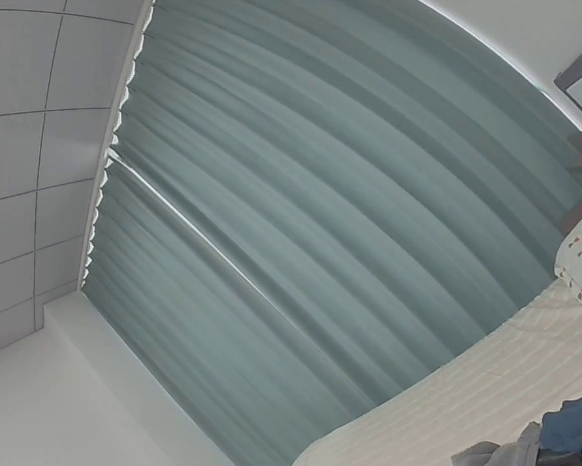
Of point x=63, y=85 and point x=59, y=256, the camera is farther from point x=59, y=256.
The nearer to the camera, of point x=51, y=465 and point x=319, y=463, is point x=319, y=463.
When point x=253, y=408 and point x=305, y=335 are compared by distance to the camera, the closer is point x=305, y=335.
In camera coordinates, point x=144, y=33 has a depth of 2.07 meters.
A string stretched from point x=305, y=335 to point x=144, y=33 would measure 2.21 meters.
